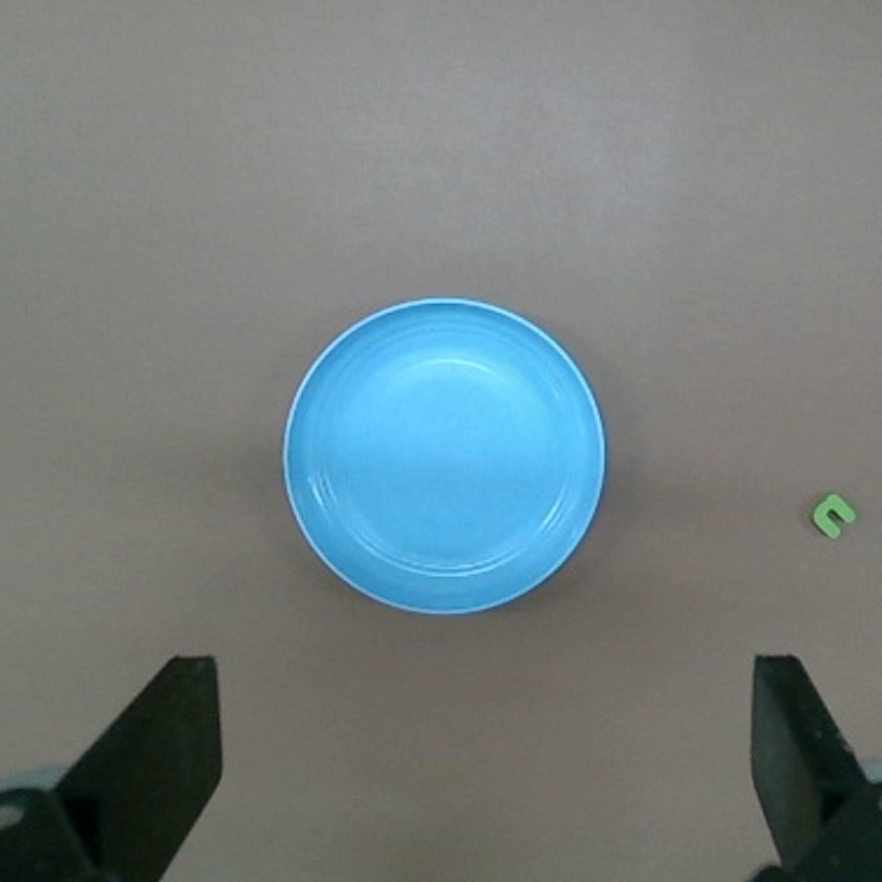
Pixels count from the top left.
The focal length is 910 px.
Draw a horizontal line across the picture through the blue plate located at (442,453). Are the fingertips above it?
No.
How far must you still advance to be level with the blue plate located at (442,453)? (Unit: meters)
The along-axis distance from the fingertips to the blue plate located at (442,453) works out to 0.411 m.
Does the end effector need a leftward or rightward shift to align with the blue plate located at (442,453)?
In this image, the blue plate located at (442,453) sits on the gripper's left.
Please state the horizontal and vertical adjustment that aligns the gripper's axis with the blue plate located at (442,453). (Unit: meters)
To center the blue plate located at (442,453) on the tool axis, the gripper moves 0.057 m left and 0.051 m down.
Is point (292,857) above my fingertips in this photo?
No.
